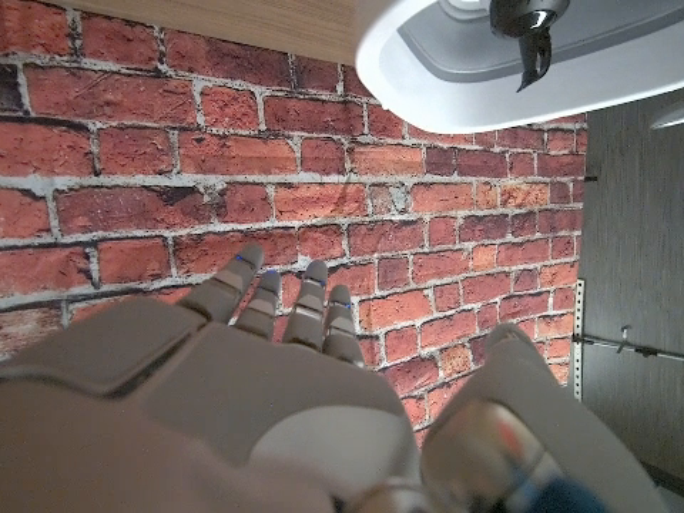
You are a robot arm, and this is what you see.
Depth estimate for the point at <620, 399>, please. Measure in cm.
The point at <620, 399> sits about 162.5 cm away.
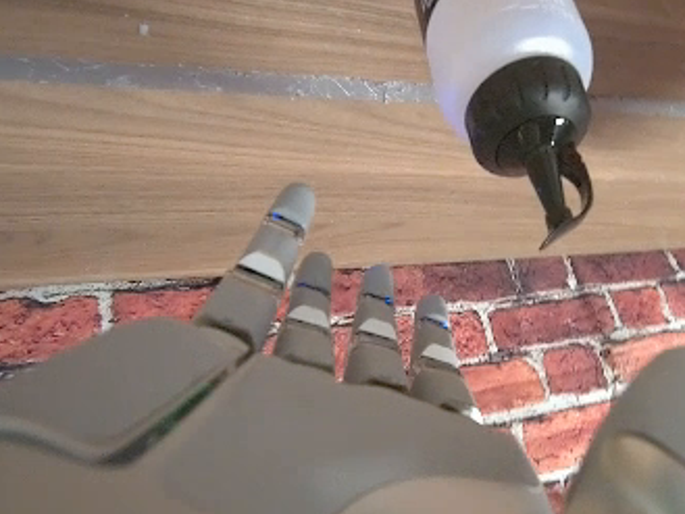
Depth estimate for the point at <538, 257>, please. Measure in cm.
The point at <538, 257> sits about 60.4 cm away.
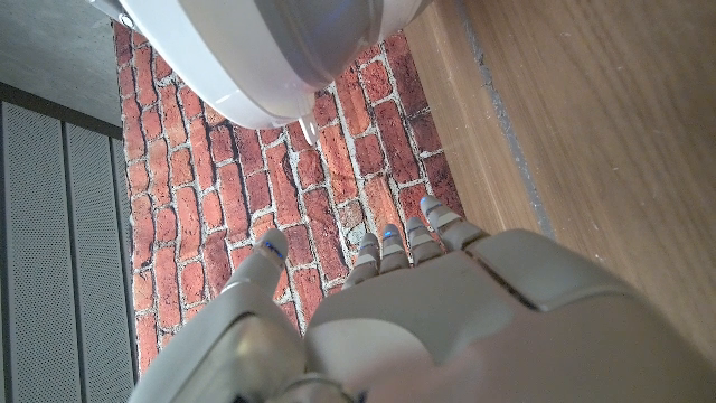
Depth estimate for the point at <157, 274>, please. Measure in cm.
The point at <157, 274> sits about 61.0 cm away.
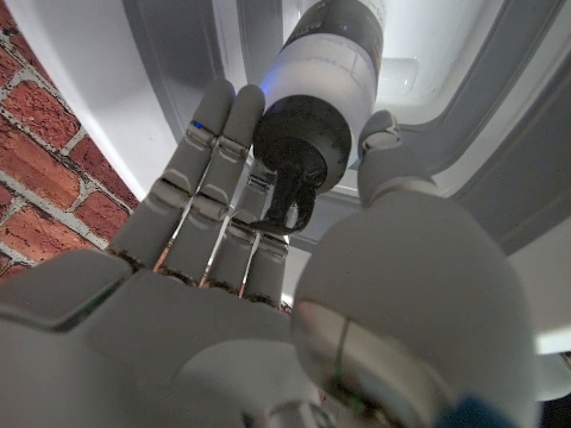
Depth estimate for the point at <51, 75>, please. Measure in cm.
The point at <51, 75> sits about 10.4 cm away.
